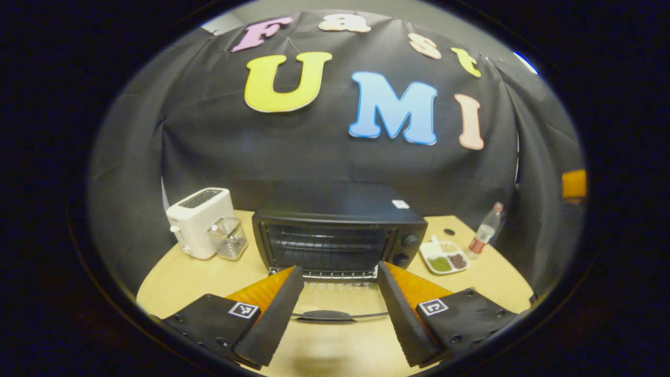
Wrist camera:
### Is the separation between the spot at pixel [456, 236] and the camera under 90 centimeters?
Yes.

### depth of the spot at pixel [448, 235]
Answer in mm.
Depth: 519 millimeters.

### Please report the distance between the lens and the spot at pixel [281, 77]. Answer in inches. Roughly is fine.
The spot at pixel [281, 77] sits about 18 inches away.

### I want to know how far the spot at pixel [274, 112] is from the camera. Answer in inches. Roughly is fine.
Maybe 20 inches.

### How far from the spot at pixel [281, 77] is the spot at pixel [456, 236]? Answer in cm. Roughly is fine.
I'd say 95 centimeters.

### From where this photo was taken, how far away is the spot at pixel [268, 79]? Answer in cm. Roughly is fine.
That's 45 centimeters.

